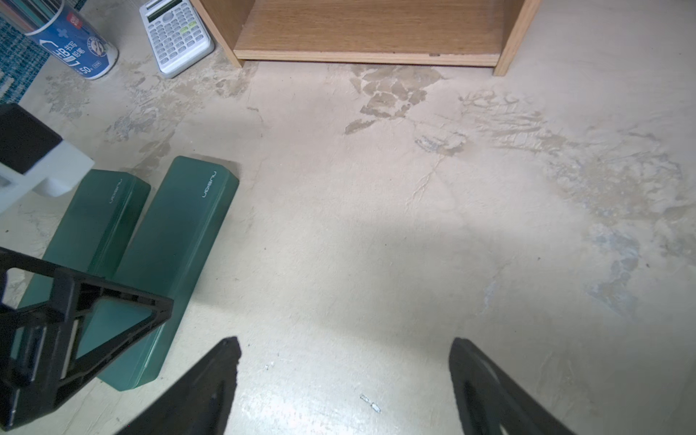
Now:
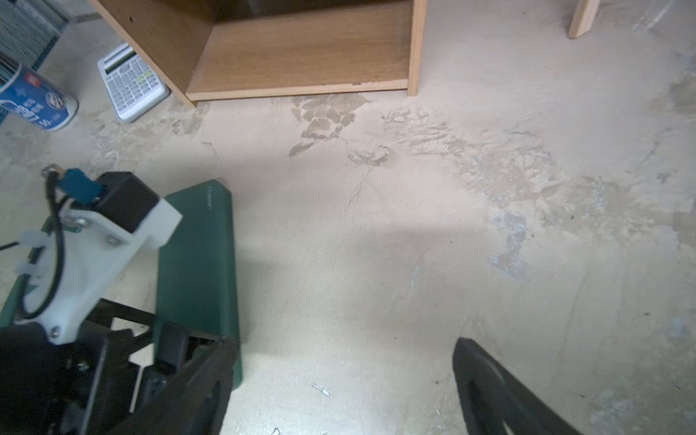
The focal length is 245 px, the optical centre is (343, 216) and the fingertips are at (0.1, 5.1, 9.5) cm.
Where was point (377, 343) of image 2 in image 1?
[439, 363]
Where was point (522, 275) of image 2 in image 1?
[630, 311]
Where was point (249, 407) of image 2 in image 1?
[289, 408]
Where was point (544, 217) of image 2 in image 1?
[665, 245]
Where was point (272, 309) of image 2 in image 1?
[318, 304]
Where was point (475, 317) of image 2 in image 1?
[563, 353]
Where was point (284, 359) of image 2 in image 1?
[329, 362]
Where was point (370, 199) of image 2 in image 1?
[439, 194]
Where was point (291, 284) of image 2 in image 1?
[342, 279]
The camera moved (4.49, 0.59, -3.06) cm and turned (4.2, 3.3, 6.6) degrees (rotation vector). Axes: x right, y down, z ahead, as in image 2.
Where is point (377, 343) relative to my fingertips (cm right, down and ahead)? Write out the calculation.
Same point in image 1: (439, 363)
Lens distortion: small
With the camera's turn undone = (439, 363) rotated by (-4.2, -3.3, -6.6) degrees = (445, 373)
Parallax in x = 445 - 377 = 68 px
Pixels from centre = 445 - 343 = 102 px
Depth = (focal length * move right - pixels from centre * move ahead) / parallax = (245 * 4.49 - 102 * (-3.06)) / 68 = (1100.05 - (-312.12)) / 68 = 1412.17 / 68 = 20.8 cm
Right of the camera: about 2.8 cm
Down from the camera: about 10.0 cm
From the fingertips = (right, down, depth) - fingertips = (2.8, 10.0, 20.8) - (0.1, 5.1, 9.5) = (2.7, 4.9, 11.3) cm
Between the fingers? no
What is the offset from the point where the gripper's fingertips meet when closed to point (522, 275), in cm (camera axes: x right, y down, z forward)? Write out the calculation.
Same point in image 1: (630, 311)
Lens distortion: small
With the camera's turn undone = (630, 311) rotated by (-4.2, -3.3, -6.6) degrees = (615, 293)
Parallax in x = 615 - 522 = 93 px
Pixels from centre = 615 - 343 = 272 px
Depth = (focal length * move right - pixels from centre * move ahead) / parallax = (245 * 4.49 - 272 * (-3.06)) / 93 = (1100.05 - (-832.32)) / 93 = 1932.37 / 93 = 20.8 cm
Right of the camera: about 15.3 cm
Down from the camera: about 4.7 cm
From the fingertips = (right, down, depth) - fingertips = (15.3, 4.7, 20.8) - (0.1, 5.1, 9.5) = (15.2, -0.4, 11.3) cm
Between the fingers? no
